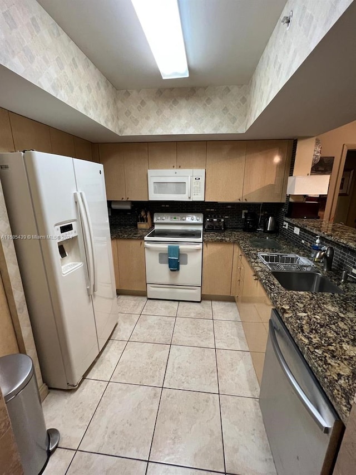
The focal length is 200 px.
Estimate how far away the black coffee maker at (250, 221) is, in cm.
288.9
